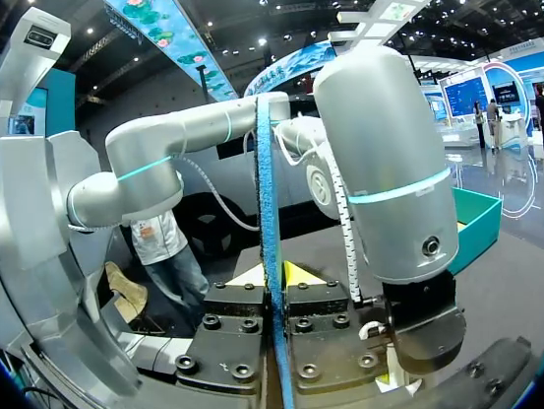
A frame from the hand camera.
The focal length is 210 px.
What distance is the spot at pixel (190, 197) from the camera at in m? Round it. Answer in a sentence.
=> Its depth is about 2.7 m.
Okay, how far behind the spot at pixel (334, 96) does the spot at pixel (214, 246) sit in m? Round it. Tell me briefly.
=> Close to 2.8 m.
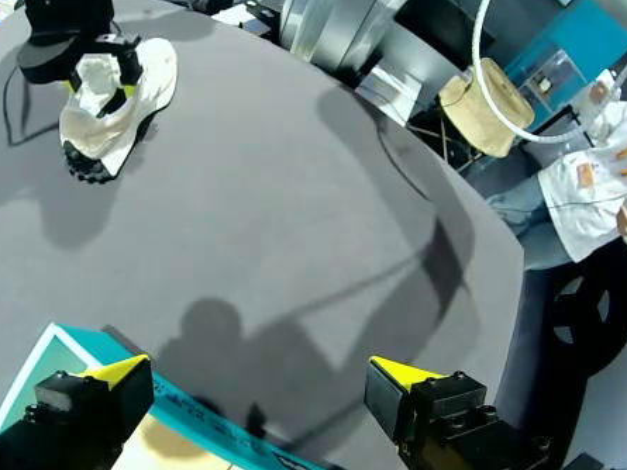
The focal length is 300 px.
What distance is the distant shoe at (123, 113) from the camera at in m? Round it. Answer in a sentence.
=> Its depth is about 0.3 m.
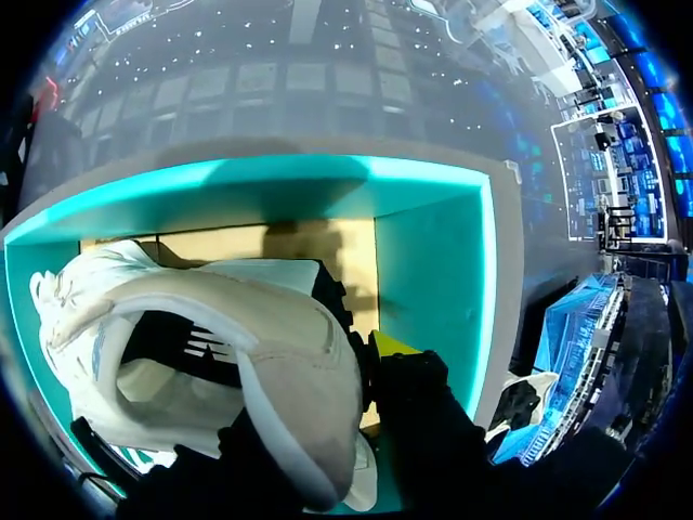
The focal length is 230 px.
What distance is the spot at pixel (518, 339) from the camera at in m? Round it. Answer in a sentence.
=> Its depth is about 1.4 m.
